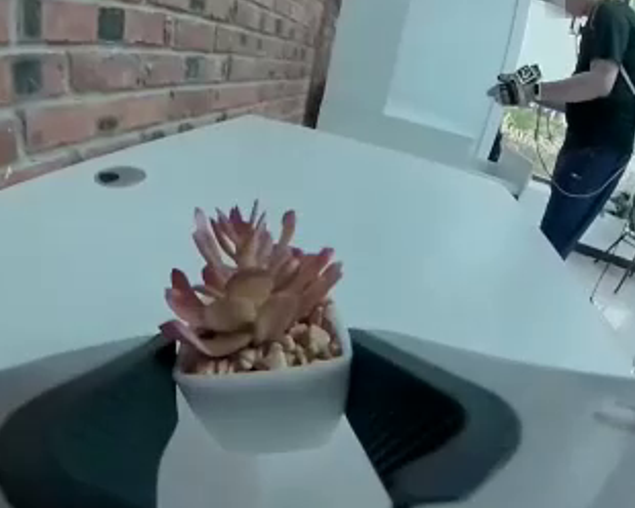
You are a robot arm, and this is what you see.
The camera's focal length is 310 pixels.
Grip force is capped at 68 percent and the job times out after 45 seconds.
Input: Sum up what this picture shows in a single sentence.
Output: A gripper's dark fingers are on either side of a small potted succulent at a white table, with a brick wall and a standing person in the background.
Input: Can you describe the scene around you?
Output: A pinkish succulent in a white pot with pebbles sits between dark gripper fingers, above a white tabletop. A brick wall runs along the left side. In the background on the right, a person in a dark top and patterned gloves stands near a bright opening.
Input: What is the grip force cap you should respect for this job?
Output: The grip force is capped at 68 percent.
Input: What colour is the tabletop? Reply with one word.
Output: White
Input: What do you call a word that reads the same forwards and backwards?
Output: A palindrome
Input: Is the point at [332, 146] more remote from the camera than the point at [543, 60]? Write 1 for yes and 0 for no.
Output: 0
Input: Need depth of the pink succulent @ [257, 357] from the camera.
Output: around 8.4 centimetres
